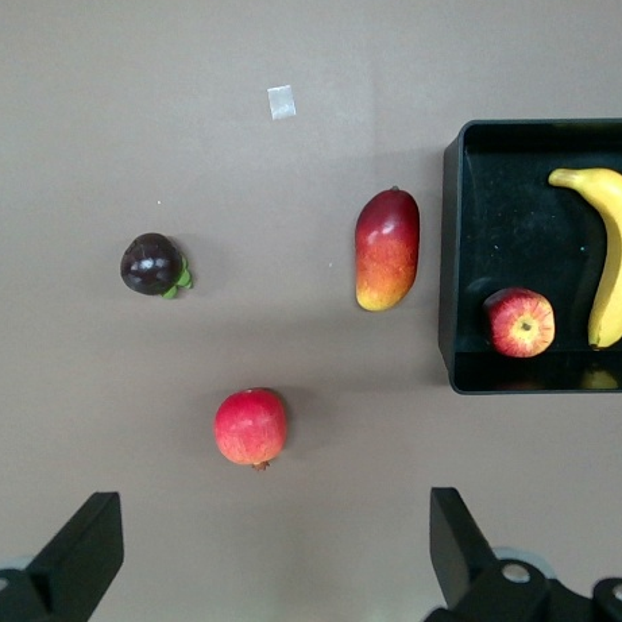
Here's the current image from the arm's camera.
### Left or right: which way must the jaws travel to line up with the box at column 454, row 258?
right

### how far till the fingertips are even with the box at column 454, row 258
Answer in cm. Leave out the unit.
30.4

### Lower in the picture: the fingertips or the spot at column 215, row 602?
the spot at column 215, row 602

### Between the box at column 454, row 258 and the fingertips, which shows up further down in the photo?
the fingertips

